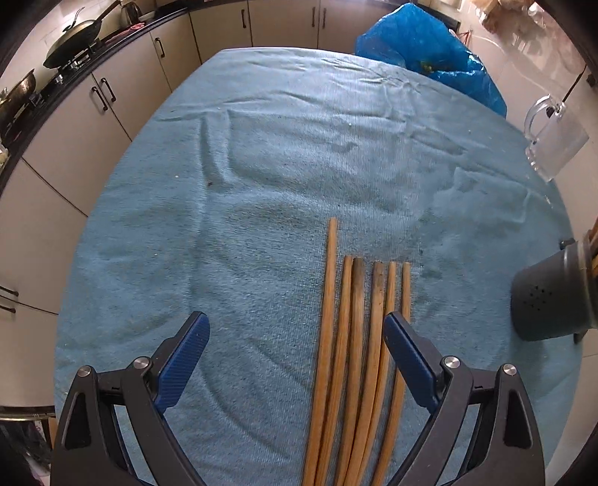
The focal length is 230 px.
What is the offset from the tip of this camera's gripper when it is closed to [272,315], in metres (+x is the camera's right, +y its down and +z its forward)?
(-0.015, 0.006, 0.008)

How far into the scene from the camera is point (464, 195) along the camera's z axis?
0.586ft

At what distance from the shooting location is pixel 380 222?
0.164 metres

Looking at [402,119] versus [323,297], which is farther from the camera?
[402,119]

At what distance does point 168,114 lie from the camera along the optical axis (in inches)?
8.29

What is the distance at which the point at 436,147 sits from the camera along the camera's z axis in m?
0.200

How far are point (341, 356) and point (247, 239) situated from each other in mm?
98

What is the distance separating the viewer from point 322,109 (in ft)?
0.695

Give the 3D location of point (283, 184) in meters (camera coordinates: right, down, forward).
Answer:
(-0.011, -0.051, 0.173)

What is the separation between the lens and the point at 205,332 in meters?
0.106

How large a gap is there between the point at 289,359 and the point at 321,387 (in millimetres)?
26

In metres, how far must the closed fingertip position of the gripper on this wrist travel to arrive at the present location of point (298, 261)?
0.035

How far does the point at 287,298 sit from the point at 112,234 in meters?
0.163

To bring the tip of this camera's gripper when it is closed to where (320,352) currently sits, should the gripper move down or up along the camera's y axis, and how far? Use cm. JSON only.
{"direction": "down", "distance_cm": 2.7}

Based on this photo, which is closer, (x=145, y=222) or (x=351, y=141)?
(x=145, y=222)

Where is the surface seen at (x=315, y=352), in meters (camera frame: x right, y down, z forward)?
(0.011, 0.063, 0.131)

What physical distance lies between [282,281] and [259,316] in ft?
0.088

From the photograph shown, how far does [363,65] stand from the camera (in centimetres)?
26.5

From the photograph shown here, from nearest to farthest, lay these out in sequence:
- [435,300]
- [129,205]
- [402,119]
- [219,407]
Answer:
[219,407] → [435,300] → [129,205] → [402,119]

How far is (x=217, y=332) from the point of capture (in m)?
0.133

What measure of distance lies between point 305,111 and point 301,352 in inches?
8.72

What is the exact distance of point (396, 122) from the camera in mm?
210

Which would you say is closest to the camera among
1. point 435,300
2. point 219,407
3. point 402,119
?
point 219,407

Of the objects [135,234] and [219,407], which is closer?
[219,407]

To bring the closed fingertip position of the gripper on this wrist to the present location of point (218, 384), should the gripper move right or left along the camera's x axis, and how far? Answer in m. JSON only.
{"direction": "left", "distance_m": 0.049}

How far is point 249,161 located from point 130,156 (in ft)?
0.472

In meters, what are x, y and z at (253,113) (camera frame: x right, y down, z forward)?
(-0.045, -0.143, 0.207)
